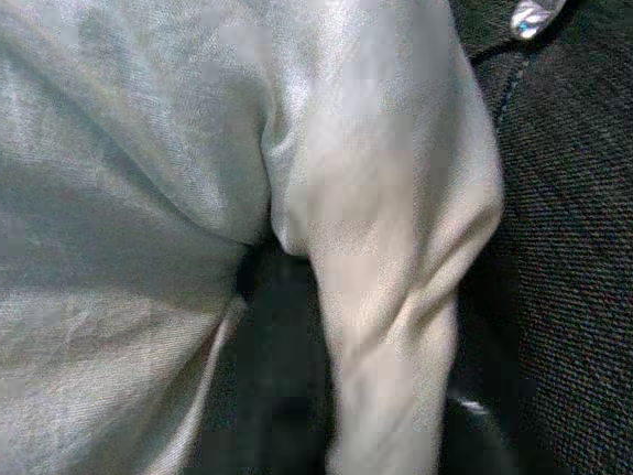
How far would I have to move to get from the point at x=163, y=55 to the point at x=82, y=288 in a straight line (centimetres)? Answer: 3.8 cm
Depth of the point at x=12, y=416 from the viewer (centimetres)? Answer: 6.6 cm
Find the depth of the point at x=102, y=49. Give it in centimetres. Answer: 6.4 cm
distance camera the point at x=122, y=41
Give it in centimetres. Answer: 6.5 cm
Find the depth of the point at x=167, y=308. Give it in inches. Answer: 3.1 in
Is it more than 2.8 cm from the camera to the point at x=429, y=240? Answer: Yes
